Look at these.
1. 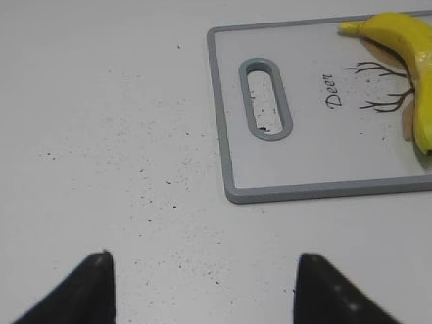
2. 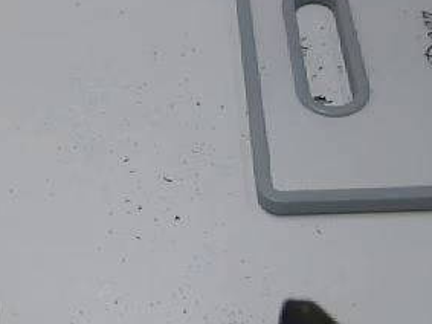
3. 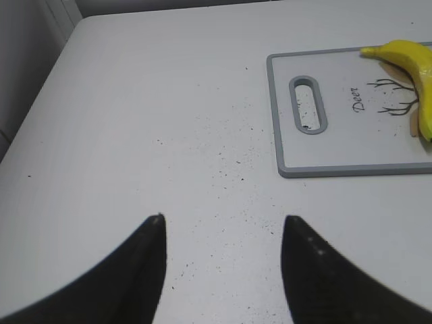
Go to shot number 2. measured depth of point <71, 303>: 14.3 in.
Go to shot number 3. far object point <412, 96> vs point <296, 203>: Point <412, 96>.
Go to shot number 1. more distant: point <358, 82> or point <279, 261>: Point <358, 82>.
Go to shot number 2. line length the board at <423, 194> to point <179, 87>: 5.9 in.
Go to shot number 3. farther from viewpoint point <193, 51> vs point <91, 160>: Point <193, 51>.
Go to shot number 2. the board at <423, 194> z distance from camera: 15.4 in.
